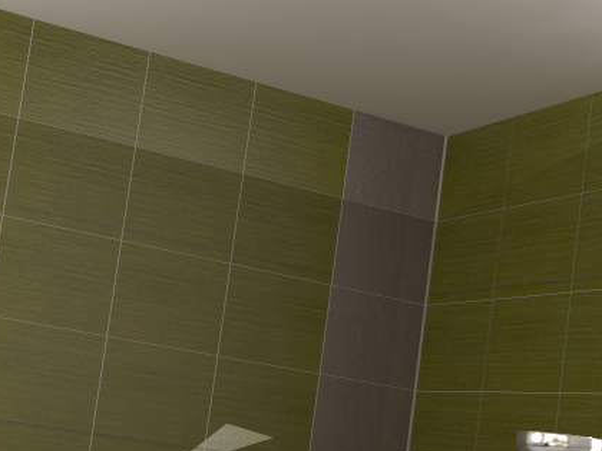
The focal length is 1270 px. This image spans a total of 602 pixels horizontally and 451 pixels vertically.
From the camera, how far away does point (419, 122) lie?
611 centimetres

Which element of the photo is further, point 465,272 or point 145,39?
point 465,272

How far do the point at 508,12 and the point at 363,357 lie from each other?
6.40 ft

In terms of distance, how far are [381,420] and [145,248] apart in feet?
4.63

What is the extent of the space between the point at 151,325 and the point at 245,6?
4.73 ft

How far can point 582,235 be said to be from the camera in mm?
5228

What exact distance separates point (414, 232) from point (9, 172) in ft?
6.52

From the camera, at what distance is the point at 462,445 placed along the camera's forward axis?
563cm

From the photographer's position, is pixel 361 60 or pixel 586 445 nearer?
pixel 586 445

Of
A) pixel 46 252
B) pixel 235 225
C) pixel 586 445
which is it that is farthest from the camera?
pixel 235 225

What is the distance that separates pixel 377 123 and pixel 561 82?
1079mm

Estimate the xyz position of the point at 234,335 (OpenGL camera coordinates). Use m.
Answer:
(-0.30, -0.49, -5.62)

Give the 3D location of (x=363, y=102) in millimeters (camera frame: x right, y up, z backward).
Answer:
(284, 561, -5905)

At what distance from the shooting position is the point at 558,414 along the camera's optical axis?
201 inches

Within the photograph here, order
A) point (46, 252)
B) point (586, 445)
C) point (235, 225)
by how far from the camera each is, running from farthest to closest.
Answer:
point (235, 225), point (46, 252), point (586, 445)

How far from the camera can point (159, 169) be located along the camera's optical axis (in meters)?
5.54

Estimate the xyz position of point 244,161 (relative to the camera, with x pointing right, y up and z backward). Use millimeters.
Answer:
(-255, 287, -5741)

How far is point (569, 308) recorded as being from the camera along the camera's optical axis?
17.0ft

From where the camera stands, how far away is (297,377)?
5752mm

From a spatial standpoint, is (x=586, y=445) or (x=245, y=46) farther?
(x=245, y=46)

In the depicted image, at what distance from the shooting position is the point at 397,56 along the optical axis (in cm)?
523

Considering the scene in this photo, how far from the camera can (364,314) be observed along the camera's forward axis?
19.5 ft

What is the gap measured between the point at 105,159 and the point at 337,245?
1.18m
